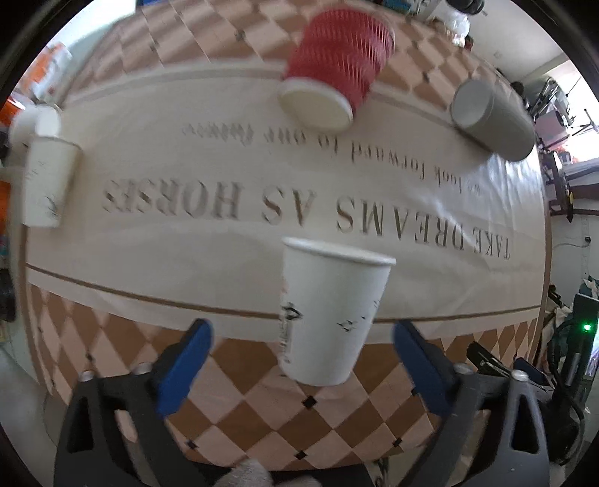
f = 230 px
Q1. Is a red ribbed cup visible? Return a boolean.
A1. True

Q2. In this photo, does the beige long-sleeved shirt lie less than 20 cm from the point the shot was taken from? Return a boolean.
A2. No beige long-sleeved shirt visible.

